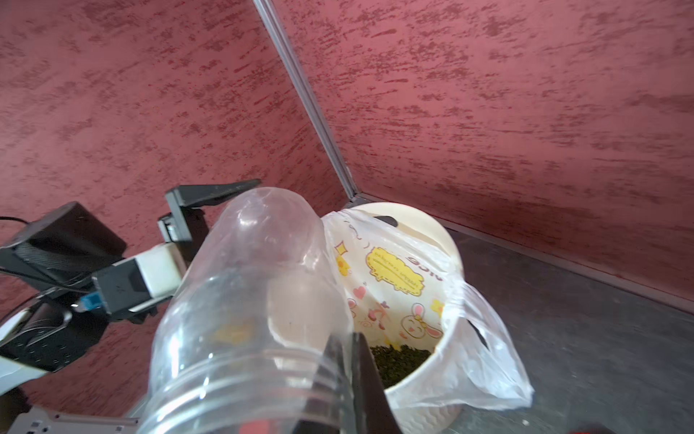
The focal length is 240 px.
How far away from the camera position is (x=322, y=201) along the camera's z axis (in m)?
0.951

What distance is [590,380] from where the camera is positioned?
1.241ft

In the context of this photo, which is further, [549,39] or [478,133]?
[478,133]

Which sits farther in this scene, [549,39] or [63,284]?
[549,39]

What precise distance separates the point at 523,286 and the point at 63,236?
0.697 m

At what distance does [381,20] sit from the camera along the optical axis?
0.456 metres

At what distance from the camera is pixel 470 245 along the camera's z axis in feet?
2.030

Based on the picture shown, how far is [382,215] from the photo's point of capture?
0.402 m

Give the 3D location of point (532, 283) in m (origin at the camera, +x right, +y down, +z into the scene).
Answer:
(0.393, 0.137, 0.502)

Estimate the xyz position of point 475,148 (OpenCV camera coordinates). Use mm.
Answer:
(269, -120, 493)

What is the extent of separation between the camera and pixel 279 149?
2.581ft

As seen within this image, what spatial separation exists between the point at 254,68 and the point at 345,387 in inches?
30.80

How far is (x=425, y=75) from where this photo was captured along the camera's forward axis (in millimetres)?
466

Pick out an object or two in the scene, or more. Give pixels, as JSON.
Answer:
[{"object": "empty clear jar", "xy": [244, 301]}]

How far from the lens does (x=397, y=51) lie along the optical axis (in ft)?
1.548

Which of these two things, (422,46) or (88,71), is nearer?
(422,46)

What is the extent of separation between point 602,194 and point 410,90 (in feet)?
1.204

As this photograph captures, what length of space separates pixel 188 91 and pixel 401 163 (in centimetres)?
57.4
